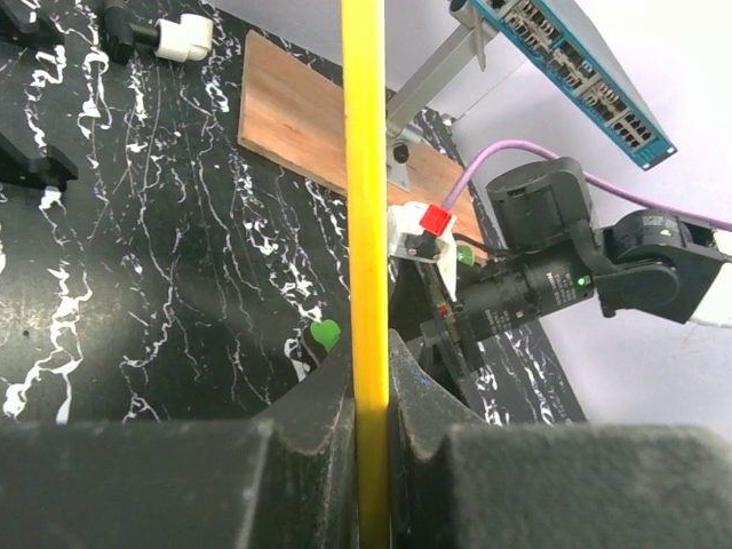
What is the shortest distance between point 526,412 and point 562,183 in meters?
0.42

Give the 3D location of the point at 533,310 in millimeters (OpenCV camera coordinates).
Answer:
(136, 29, 397)

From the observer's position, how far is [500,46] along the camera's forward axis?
914mm

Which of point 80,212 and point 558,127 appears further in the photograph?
point 558,127

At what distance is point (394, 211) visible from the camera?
1.206ft

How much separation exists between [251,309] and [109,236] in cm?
13.2

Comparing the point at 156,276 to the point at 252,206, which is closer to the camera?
the point at 156,276

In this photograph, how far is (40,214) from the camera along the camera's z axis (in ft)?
1.22

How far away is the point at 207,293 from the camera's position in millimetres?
435

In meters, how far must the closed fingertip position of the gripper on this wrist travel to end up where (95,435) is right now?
0.12

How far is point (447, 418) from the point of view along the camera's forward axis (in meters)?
0.08

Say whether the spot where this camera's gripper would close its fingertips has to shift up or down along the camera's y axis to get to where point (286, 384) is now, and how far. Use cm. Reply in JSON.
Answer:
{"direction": "down", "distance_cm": 7.9}

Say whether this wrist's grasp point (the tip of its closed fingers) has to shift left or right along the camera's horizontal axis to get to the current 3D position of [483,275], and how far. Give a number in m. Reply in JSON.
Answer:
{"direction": "right", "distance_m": 0.096}

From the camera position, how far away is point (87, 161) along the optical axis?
42.2 cm

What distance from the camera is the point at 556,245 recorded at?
1.275ft

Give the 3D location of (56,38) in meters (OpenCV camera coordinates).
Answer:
(-0.279, -0.213, 0.451)

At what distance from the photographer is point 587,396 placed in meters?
0.84

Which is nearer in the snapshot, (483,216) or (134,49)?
(134,49)

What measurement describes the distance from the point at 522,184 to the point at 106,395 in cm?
33.0

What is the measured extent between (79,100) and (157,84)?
9.5cm

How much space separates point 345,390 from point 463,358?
331mm

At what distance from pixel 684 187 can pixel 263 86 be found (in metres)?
0.64

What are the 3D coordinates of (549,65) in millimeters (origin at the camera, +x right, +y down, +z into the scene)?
(181, -205, 481)

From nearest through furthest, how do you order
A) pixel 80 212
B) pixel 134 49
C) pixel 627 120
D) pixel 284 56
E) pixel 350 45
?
pixel 350 45 < pixel 80 212 < pixel 134 49 < pixel 627 120 < pixel 284 56

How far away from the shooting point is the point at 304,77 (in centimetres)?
70.7

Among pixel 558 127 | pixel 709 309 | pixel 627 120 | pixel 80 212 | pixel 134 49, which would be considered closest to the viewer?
pixel 709 309

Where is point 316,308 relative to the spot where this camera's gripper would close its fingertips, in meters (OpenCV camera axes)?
(-0.052, 0.016, 0.364)
